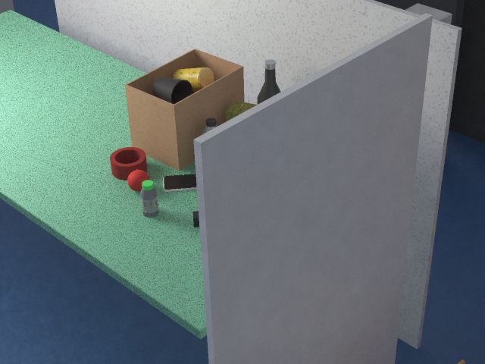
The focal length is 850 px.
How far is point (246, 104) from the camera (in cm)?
255.4
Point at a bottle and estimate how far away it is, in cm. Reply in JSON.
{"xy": [149, 199], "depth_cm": 227.2}
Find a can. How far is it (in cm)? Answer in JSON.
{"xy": [195, 76], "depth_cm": 250.8}
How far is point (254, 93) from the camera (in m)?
2.989
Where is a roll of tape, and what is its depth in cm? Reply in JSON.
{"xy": [123, 160], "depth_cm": 251.7}
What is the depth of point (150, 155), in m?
2.550
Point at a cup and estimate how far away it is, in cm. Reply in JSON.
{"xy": [172, 89], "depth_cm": 244.2}
